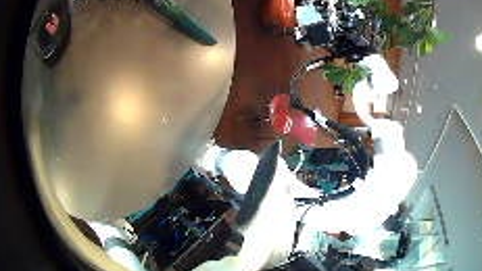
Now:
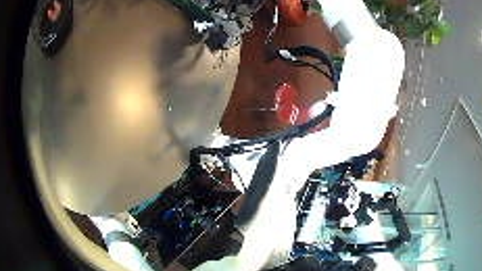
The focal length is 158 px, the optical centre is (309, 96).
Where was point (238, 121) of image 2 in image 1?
[233, 132]
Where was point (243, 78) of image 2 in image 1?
[238, 87]
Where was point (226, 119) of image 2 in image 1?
[221, 130]
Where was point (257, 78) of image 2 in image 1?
[252, 87]
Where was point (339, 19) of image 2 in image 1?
moved
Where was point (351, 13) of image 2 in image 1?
moved
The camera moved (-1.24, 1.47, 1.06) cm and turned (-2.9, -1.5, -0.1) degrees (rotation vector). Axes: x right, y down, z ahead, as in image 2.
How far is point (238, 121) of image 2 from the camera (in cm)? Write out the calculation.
Match in image 1: (233, 132)
Lens distortion: too large to triangulate
Depth ≈ 157.0 cm
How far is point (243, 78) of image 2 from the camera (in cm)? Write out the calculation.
Match in image 1: (238, 87)
Lens distortion: small
Without the rotation = (238, 87) rotated by (2.9, 1.5, 0.1) degrees = (243, 79)
Shift in y = 79 − 78 = 1 px, too small to triangulate
Depth ≈ 162.1 cm
